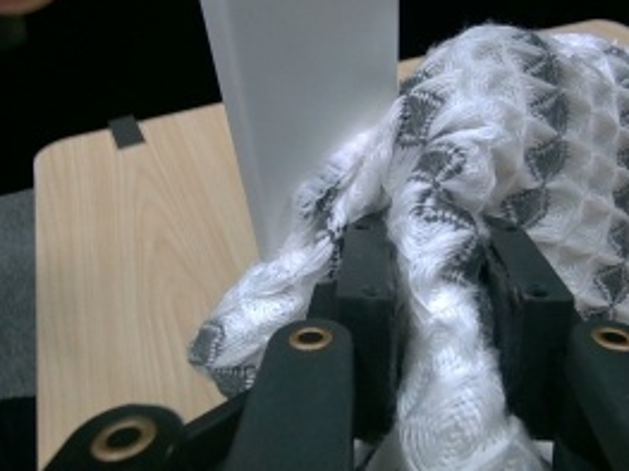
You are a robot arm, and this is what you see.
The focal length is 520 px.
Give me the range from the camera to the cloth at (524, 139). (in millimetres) 96 mm
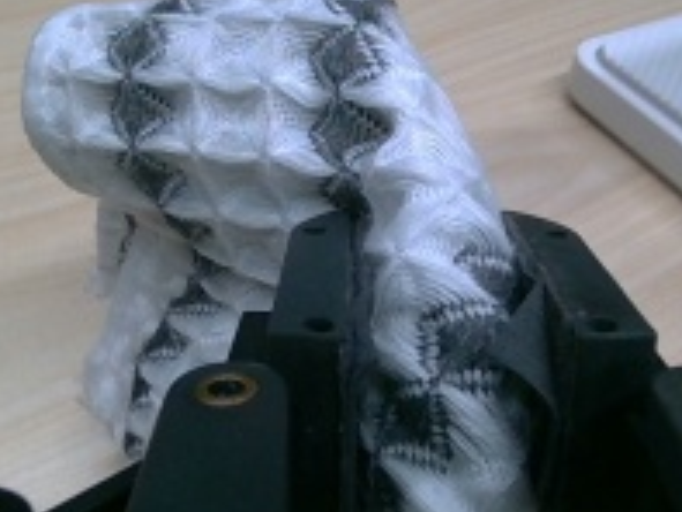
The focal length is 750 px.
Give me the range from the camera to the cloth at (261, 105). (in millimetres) 102 mm
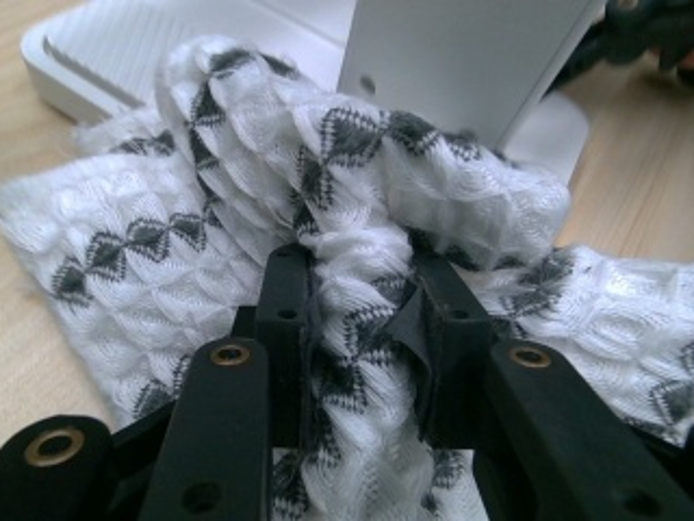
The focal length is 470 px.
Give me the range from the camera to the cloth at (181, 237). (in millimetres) 98 mm
